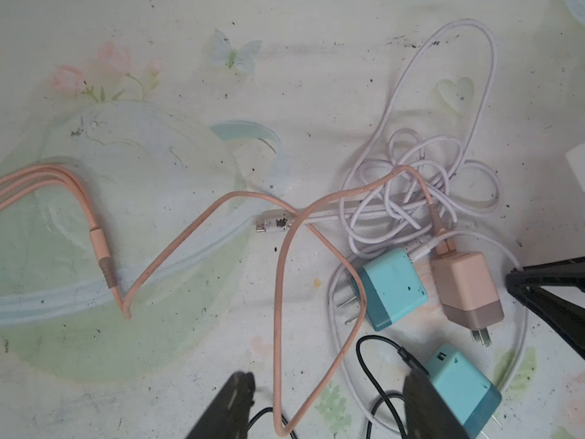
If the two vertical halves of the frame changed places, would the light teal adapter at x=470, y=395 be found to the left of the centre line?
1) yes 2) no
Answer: 1
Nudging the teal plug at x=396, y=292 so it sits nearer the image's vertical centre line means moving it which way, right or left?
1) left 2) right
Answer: 1
